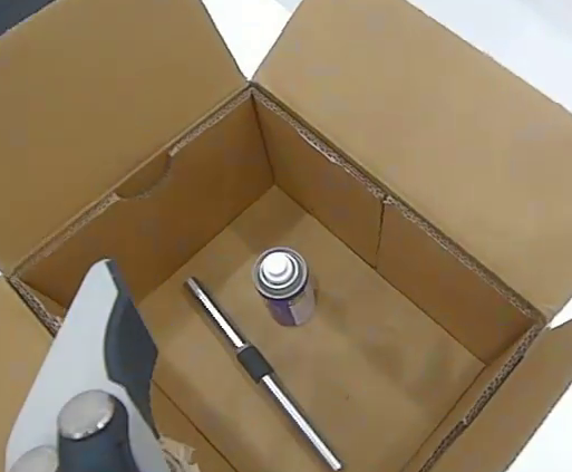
Out of the spot at (246, 223) and the box at (428, 103), which one is the farther away?
A: the box at (428, 103) B: the spot at (246, 223)
=> B
I'd like the distance from the camera to the can at (281, 286).
A: 21cm B: 44cm
=> B
Checking: how far is the rod at (263, 374) from my camera right now?
A: 23cm B: 50cm
=> B
